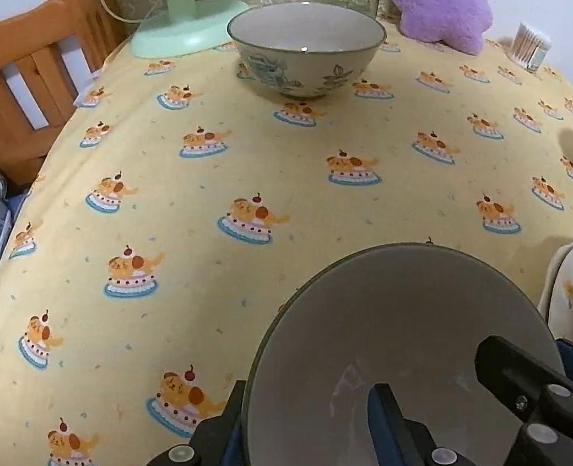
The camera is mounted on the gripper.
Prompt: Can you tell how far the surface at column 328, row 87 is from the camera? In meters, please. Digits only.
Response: 0.25

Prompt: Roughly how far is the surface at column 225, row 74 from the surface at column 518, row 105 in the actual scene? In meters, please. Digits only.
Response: 0.33

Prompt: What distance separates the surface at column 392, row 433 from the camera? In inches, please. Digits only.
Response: 3

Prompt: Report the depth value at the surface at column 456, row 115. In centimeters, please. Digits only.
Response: 29

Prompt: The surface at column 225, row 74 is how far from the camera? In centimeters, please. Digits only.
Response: 31

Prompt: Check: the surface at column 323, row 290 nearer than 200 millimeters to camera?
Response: Yes.

